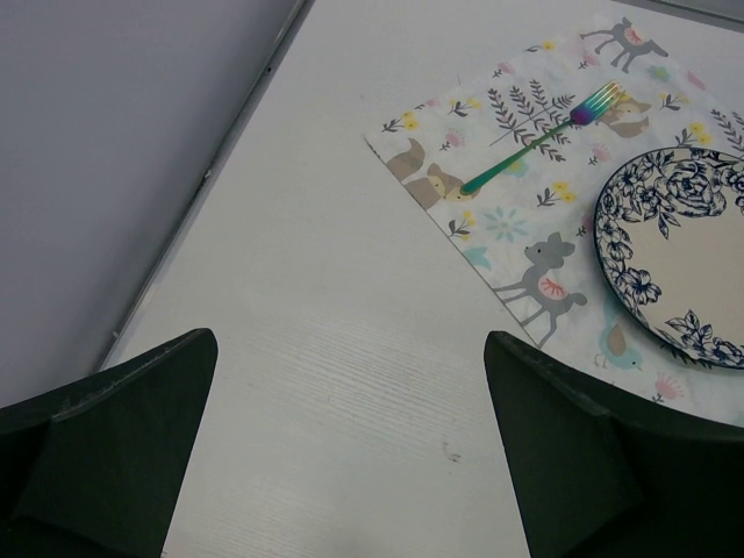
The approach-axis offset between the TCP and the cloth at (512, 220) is 24 centimeters.
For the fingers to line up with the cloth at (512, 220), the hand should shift 14 centimeters right.
